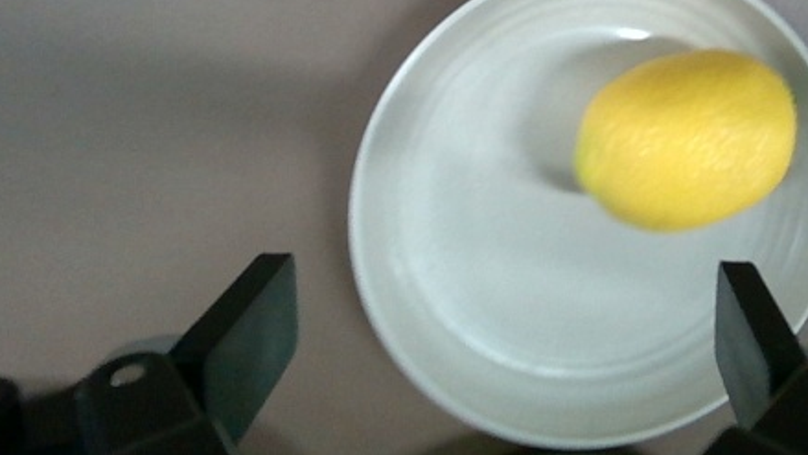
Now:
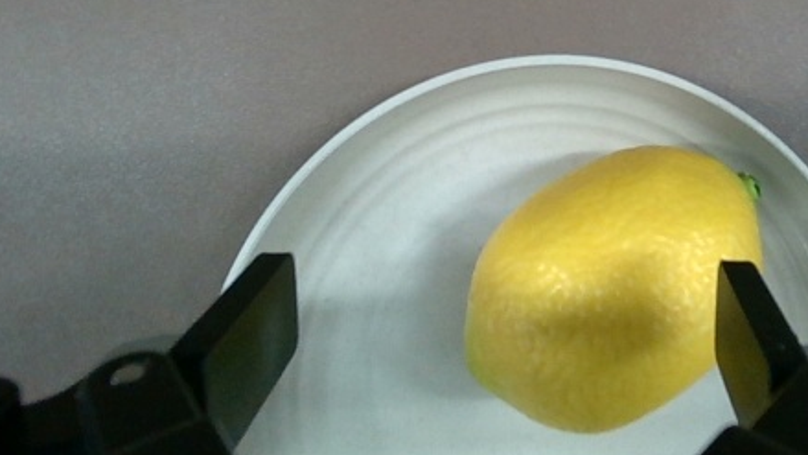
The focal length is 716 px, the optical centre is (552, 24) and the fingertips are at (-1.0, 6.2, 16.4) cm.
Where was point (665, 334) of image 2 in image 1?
[726, 185]
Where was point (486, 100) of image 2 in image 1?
out of view
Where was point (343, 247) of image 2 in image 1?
[477, 57]
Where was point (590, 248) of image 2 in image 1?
[694, 118]
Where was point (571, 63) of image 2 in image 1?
out of view
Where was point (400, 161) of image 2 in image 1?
[537, 6]
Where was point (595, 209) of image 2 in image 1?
[704, 91]
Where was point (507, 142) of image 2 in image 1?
[618, 14]
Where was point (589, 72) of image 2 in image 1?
out of view
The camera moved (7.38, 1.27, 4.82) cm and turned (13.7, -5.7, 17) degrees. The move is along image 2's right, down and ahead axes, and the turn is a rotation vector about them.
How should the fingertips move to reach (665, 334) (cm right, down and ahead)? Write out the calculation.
In image 1: (726, 185)
Lens distortion: small
With the camera's turn undone = (726, 185) rotated by (-13.7, 5.7, -17) degrees = (892, 307)
Disparity in x = 892 - 665 = 227 px
Pixels from centre = 892 - 552 = 340 px
Depth = (focal length · move right - pixels from centre · move ahead) / disparity = (716 · 7.38 - 340 · 4.82) / 227 = (5284.08 - 1638.8) / 227 = 3645.28 / 227 = 16.1 cm
Right of the camera = (x - centre x) · depth / focal length = (665 - 552) · 16.1 / 716 = 2.5 cm
Down from the camera = (y - centre y) · depth / focal length = (334 - 24) · 16.1 / 716 = 7.0 cm
From the fingertips = (right, down, depth) - fingertips = (2.5, 7.0, 16.1) - (-1.0, 6.2, 16.4) = (3.5, 0.8, -0.3) cm
Between the fingers? maybe
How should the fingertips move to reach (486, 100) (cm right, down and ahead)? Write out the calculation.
In image 1: out of view, so can't triangulate
Depth by eye ≈ 21.4 cm
Right of the camera = (x - centre x) · depth / focal length = (486 - 552) · 21.4 / 716 = -2.0 cm
Down from the camera = (y - centre y) · depth / focal length = (100 - 24) · 21.4 / 716 = 2.3 cm
From the fingertips = (right, down, depth) - fingertips = (-2.0, 2.3, 21.4) - (-1.0, 6.2, 16.4) = (-1.0, -3.9, 5.0) cm
Between the fingers? no
